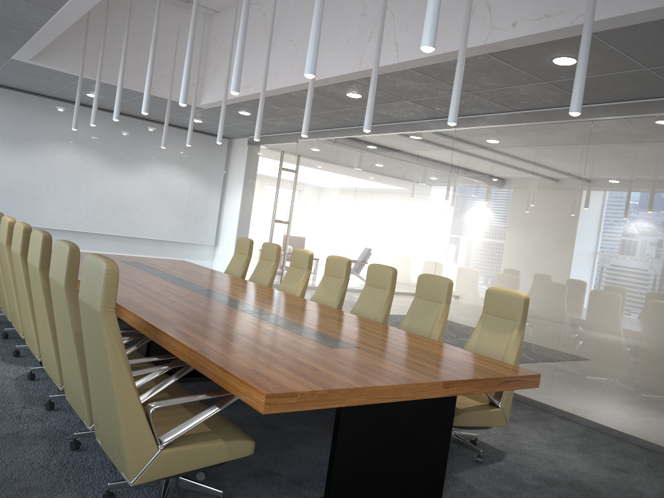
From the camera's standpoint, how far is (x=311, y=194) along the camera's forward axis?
10665mm

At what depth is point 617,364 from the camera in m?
5.98

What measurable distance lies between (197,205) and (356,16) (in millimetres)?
7577

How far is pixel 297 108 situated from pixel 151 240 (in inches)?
218

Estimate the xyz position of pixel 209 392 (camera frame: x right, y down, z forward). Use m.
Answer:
(-0.68, 0.80, 3.19)

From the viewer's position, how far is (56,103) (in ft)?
36.5

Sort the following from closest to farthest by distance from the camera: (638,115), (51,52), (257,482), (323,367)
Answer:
(323,367), (257,482), (638,115), (51,52)

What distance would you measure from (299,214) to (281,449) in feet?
22.6

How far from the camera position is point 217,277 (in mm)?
7485

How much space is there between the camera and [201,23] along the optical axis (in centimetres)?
959

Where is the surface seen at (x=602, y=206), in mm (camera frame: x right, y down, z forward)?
(2944, -463, 6269)

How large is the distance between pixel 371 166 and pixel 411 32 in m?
3.73

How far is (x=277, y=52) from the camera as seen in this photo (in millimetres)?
7807

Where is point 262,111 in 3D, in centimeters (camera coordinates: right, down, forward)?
(-81, -161, 672)

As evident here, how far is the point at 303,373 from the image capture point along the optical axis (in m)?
3.20

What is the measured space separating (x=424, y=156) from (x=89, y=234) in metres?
7.36

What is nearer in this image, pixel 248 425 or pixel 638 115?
pixel 248 425

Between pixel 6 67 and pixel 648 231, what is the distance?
9209 millimetres

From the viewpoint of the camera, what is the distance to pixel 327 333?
454 cm

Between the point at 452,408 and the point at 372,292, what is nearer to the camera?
the point at 452,408

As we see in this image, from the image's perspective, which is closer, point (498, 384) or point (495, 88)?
point (498, 384)

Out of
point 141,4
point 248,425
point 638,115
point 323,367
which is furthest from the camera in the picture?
point 141,4

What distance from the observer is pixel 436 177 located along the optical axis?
8241mm
